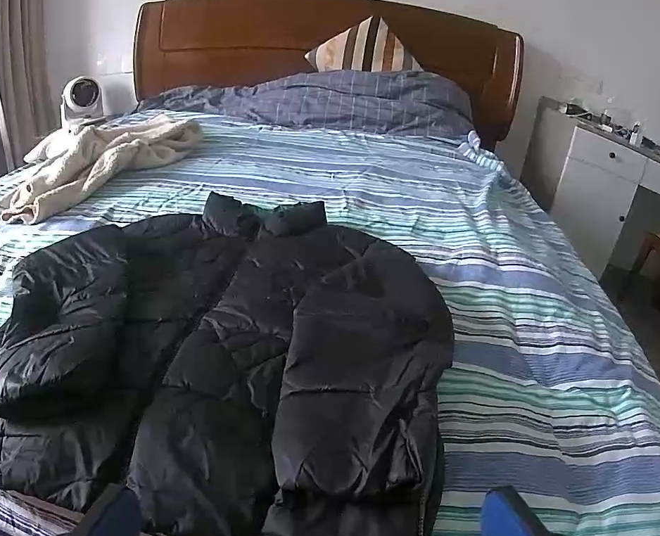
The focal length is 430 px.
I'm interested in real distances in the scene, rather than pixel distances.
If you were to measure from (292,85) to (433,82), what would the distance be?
1.892ft

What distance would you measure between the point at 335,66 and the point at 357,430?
5.692 ft

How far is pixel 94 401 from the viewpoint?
31.0cm

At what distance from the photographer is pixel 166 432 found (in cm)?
29.8

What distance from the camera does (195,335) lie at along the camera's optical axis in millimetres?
423

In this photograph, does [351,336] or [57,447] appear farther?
[351,336]

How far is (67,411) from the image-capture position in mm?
295

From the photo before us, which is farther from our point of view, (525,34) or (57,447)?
(525,34)

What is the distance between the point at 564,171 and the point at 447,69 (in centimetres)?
66.5

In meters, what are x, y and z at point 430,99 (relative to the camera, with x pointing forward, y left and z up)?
(1.606, -0.396, 0.689)

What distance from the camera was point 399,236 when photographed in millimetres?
792

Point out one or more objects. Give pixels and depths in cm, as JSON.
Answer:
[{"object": "black puffer jacket", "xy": [233, 382], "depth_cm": 36.5}, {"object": "striped bed", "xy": [563, 368], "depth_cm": 51.2}, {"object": "white desk", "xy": [620, 185], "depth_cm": 156.8}, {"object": "cream garment", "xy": [99, 164], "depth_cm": 89.5}]

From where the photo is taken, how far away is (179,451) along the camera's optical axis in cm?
28.5

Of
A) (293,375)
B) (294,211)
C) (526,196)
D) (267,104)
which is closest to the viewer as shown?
(293,375)

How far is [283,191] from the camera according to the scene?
3.108 ft

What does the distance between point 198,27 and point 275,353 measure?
1.911 meters

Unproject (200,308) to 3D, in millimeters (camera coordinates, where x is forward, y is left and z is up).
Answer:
(485, 150, -44)

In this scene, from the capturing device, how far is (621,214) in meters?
1.631
